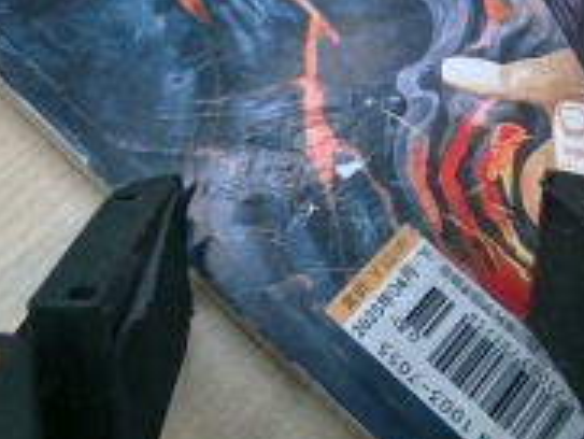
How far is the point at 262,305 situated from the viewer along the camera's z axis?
0.095m

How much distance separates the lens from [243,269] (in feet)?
0.317

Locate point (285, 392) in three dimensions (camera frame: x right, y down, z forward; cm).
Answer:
(-0.1, 2.7, 11.3)

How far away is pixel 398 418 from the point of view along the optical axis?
98 mm

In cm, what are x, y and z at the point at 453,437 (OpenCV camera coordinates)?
(2.2, 2.9, 9.6)

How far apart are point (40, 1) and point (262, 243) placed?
0.179 ft

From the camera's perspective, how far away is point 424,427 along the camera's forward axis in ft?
0.318

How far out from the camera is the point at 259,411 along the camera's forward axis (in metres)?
0.112

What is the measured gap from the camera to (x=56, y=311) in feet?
0.214

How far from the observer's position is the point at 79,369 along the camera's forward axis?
6.6 centimetres

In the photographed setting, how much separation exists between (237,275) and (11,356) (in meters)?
0.038

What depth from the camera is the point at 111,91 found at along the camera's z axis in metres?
0.104

